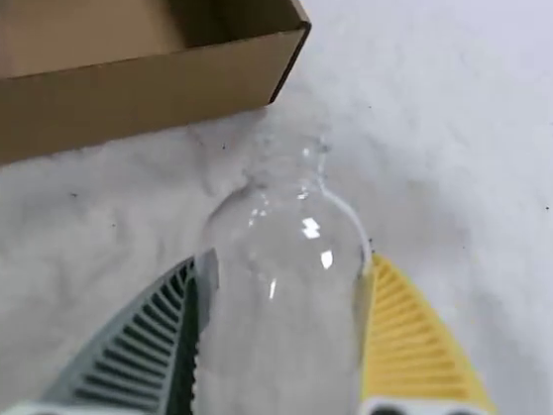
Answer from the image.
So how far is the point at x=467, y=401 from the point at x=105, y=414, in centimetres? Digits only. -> 7.4
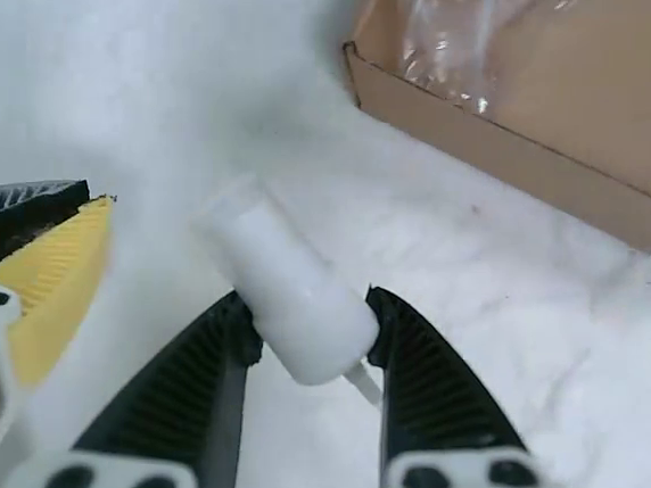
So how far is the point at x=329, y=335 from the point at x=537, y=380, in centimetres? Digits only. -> 10.7
